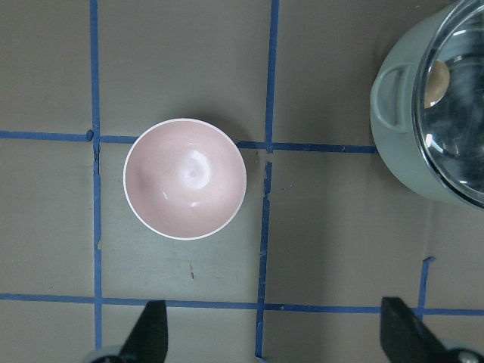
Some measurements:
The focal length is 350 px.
**The gripper should point straight at the bowl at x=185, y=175. How far must it move in each in-plane direction in centimeters?**
Translate 9.4 cm to the left and 3.2 cm up.

**The gripper should point straight at the lid. How far must it move in each in-plane direction in centimeters?**
Translate 25.2 cm to the right and 12.8 cm up.

**The lid: still ahead of the fingertips after they advance 50 cm in the direction they face? Write 1 for yes and 0 for no.**
0

**Along the gripper's forward direction, how far do the fingertips have left to the bowl in centimeters?**
33.2 cm along the approach axis.

